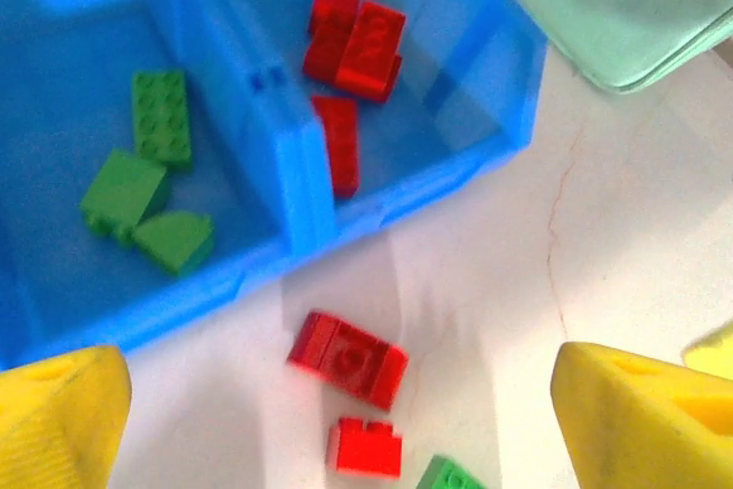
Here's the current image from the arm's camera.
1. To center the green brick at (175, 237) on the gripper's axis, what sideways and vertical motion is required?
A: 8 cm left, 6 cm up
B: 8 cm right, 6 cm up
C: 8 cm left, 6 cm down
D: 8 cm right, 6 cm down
C
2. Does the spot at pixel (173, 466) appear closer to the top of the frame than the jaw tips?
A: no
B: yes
A
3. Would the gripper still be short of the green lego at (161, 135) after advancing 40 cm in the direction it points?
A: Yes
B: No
B
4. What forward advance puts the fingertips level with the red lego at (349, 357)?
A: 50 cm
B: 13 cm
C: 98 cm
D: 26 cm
B
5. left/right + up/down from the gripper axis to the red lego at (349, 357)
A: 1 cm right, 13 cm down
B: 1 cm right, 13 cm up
A
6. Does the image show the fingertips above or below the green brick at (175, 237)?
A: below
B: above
A
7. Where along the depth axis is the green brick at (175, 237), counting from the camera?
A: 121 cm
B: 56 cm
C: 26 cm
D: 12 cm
C
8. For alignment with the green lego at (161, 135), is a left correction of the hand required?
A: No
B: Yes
B
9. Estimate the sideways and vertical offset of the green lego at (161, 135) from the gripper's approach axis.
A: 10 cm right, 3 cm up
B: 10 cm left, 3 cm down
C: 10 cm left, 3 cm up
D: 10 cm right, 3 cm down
B
